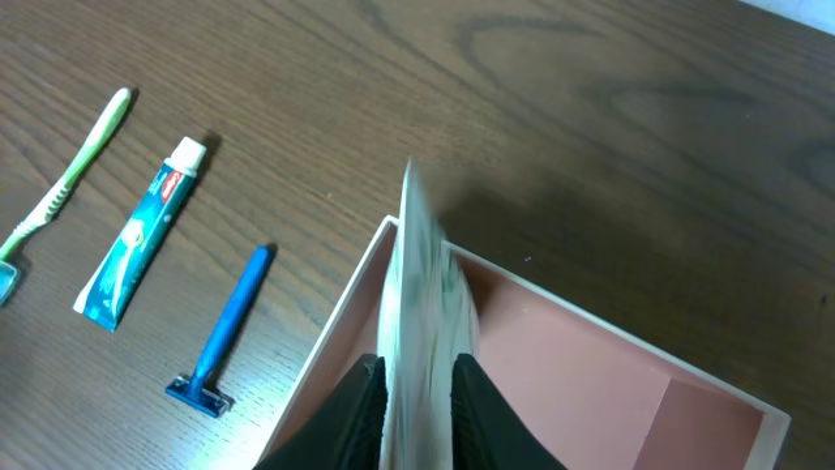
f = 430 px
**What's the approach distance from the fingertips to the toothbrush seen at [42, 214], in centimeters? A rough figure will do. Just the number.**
21

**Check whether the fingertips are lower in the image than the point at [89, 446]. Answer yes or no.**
No

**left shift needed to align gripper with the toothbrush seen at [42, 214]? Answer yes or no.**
Yes

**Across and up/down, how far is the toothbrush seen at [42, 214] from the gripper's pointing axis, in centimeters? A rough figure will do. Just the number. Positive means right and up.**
-27, -4

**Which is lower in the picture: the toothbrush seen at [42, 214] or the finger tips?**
The finger tips

